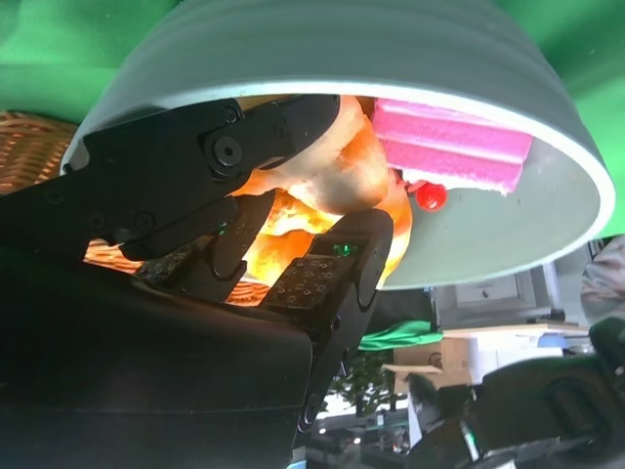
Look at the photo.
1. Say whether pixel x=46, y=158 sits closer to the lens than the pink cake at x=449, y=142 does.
no
